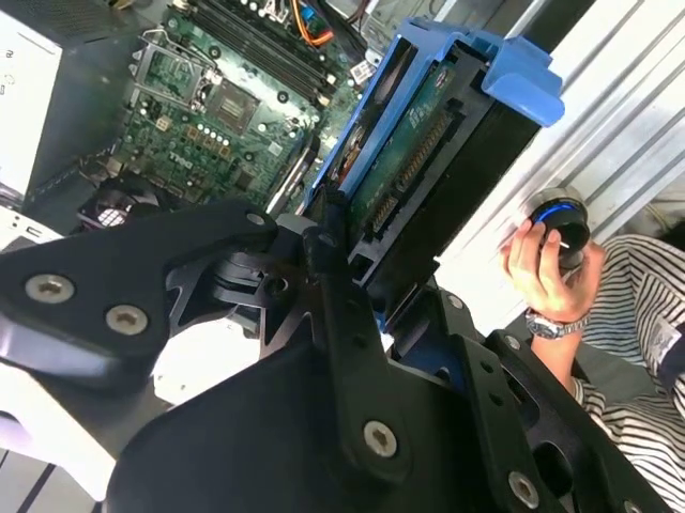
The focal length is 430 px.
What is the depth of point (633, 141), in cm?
44.6
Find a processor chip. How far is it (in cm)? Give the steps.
Position in the image: (233, 106)
Endpoints: (214, 96), (251, 118)
Apparent span = √((251 − 214)² + (118 − 96)²) = 43 px
True span ≈ 4.1 cm
Distance from the camera = focal length × true span / apparent span = 430 × 4.1 / 43 = 41.0 cm
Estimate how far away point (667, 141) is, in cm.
44.4
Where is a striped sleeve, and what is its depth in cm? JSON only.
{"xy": [645, 428], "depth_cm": 60.7}
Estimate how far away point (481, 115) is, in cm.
10.5
